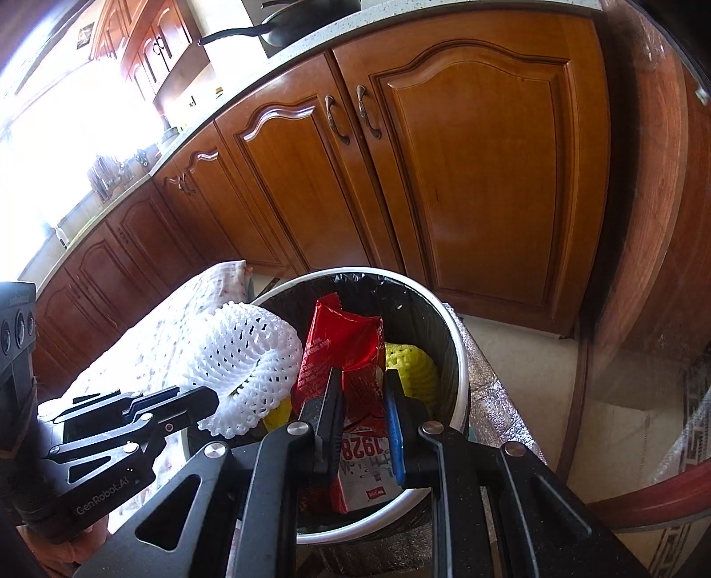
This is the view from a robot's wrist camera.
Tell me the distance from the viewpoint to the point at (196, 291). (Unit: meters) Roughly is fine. 0.34
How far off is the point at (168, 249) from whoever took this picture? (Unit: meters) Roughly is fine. 1.20
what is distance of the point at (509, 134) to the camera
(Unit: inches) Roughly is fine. 12
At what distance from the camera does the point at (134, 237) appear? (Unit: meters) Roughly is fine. 1.02
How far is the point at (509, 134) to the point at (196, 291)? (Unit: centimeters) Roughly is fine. 51
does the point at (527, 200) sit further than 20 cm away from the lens yes
